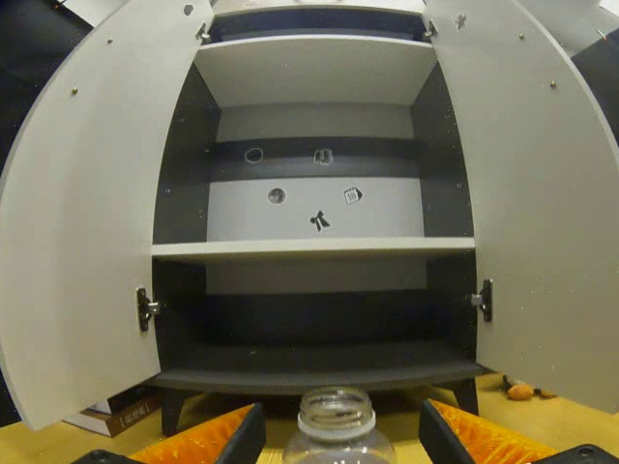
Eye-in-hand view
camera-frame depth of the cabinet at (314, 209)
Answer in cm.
About 66.4 cm

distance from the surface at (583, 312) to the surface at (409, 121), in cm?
About 65.7 cm

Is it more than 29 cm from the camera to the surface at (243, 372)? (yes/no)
Yes

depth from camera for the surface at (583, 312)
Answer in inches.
About 6.9 in

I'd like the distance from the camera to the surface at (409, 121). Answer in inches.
About 27.7 in

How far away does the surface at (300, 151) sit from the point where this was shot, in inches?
About 27.1 in

